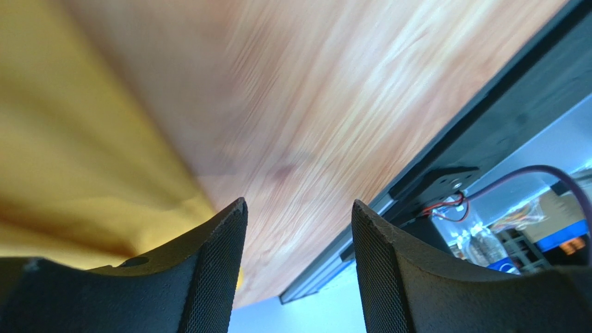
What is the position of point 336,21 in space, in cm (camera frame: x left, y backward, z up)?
(-1.3, -10.9, 5.4)

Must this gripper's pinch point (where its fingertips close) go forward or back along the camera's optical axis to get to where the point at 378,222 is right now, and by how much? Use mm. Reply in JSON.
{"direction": "back", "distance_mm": 36}

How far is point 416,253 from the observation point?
0.278ft

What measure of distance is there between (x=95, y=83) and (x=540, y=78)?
25.7 cm

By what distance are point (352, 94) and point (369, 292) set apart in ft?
0.293

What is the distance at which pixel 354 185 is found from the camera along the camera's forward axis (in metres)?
0.236

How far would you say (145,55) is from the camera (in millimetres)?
93

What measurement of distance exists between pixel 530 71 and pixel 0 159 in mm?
274

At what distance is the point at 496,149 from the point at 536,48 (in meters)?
0.114

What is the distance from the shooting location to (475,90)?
188 mm

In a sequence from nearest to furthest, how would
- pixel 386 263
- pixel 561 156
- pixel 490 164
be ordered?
pixel 386 263
pixel 490 164
pixel 561 156

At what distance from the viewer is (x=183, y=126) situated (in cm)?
12.1

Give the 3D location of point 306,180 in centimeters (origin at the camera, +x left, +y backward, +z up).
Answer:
(-0.4, -20.1, -0.7)

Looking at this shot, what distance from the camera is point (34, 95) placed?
90 millimetres

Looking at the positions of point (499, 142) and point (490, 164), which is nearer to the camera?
point (499, 142)

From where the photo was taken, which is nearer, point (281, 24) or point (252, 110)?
point (281, 24)

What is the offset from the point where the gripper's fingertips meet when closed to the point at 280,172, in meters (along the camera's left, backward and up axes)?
(0.011, -0.029, 0.017)

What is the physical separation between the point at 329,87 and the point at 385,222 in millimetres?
64

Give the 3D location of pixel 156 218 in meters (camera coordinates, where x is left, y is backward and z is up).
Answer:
(0.082, -0.170, -0.028)

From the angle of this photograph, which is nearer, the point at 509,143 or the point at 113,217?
the point at 113,217

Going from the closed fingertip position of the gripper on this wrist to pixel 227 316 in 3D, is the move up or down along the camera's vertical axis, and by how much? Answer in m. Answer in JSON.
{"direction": "down", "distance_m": 0.036}

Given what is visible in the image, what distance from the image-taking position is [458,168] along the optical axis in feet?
0.943

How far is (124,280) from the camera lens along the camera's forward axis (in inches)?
1.81

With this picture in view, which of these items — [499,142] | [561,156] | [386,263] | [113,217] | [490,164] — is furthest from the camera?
[561,156]

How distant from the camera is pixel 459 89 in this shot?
0.180m

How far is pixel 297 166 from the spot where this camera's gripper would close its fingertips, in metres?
0.038

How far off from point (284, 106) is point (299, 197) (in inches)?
3.81
